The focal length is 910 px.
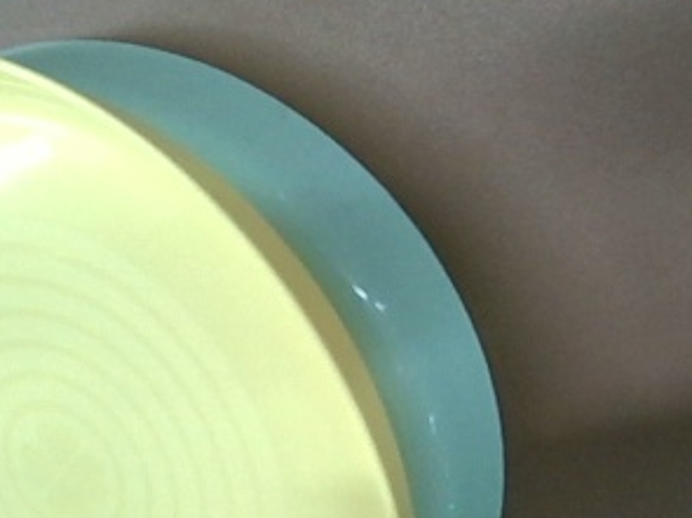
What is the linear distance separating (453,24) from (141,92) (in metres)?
0.07

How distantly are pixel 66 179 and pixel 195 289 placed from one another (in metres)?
0.03

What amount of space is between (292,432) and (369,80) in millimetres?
70

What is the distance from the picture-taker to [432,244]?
0.597 ft

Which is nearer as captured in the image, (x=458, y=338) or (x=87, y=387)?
(x=458, y=338)

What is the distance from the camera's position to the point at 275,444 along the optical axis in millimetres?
182

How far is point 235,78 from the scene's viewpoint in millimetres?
189

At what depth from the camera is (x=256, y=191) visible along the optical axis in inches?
7.15

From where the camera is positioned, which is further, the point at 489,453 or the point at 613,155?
the point at 489,453

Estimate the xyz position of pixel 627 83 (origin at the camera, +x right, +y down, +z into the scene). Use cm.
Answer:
(5.0, -3.2, 15.8)

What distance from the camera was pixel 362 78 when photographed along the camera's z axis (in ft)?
0.58

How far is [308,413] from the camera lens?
17.4cm

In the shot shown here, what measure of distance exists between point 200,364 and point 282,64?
6.2 cm

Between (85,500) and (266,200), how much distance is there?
86 millimetres

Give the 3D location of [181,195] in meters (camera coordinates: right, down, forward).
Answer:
(-0.029, -0.012, 0.173)

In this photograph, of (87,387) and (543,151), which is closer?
(543,151)

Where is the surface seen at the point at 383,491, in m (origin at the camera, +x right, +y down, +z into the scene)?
(0.007, 0.039, 0.154)

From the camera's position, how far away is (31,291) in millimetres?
201

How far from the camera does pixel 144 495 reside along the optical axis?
0.673 feet

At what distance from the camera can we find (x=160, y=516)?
0.671ft

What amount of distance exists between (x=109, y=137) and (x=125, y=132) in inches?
0.75
